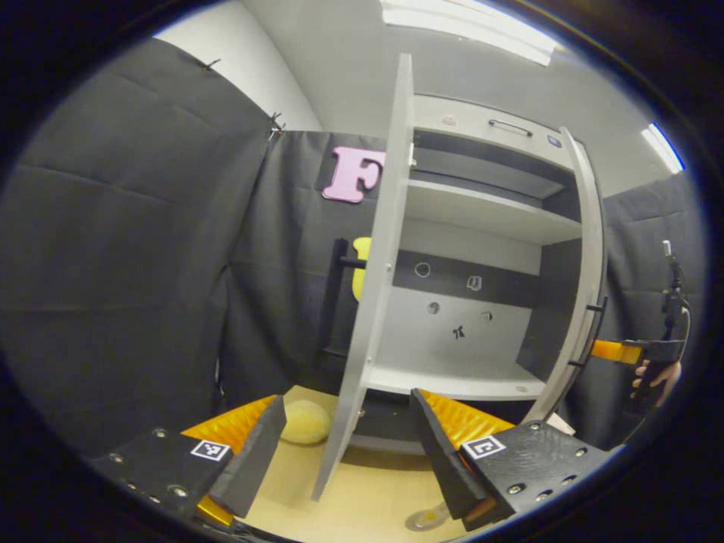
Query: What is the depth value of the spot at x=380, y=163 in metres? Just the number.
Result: 1.055
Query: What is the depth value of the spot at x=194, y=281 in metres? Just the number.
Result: 0.735
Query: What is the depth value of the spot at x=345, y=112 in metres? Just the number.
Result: 2.155
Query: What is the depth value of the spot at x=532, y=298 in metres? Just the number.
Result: 0.632
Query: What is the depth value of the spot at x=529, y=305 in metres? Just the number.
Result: 0.633
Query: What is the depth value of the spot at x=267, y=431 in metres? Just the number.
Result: 0.097
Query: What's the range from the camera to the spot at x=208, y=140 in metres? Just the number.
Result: 0.679
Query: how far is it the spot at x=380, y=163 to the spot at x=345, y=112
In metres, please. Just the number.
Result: 1.822
